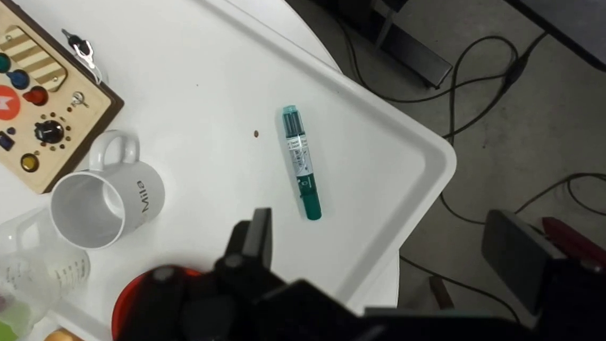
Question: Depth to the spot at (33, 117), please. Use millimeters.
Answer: ~445 millimeters

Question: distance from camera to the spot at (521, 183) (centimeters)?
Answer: ~118.9 centimeters

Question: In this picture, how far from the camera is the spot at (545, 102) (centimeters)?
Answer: ~114.6 centimeters

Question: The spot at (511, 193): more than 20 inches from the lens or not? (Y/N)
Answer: Y

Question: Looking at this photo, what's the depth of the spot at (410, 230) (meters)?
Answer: ~0.434 meters

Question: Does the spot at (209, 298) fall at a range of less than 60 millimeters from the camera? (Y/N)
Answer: N

